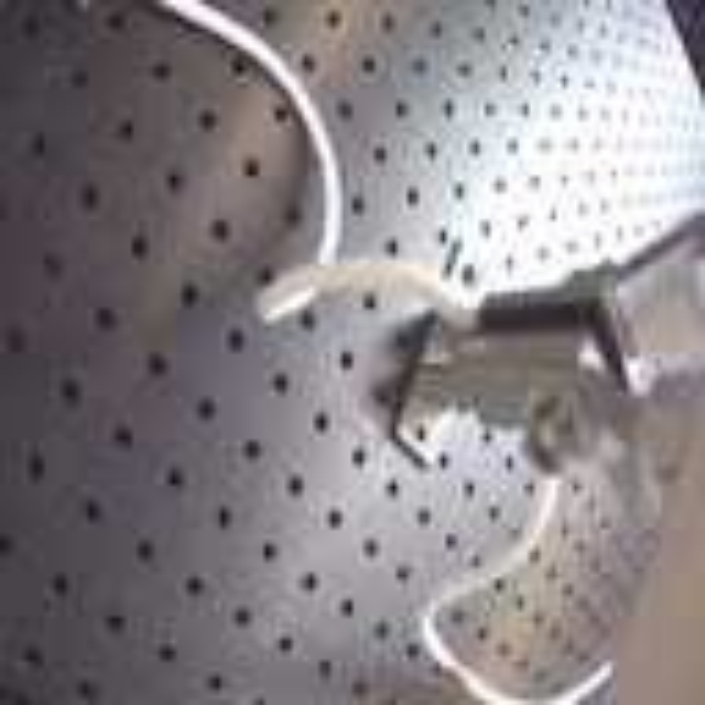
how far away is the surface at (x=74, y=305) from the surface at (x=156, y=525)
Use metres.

0.072 m.

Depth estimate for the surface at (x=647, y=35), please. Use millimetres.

463 mm.

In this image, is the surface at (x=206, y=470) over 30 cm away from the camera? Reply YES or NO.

NO.

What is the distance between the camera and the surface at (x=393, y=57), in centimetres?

28.3 cm.

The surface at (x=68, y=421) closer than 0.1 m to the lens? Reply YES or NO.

NO.

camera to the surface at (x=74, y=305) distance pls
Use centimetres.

19.6 cm.

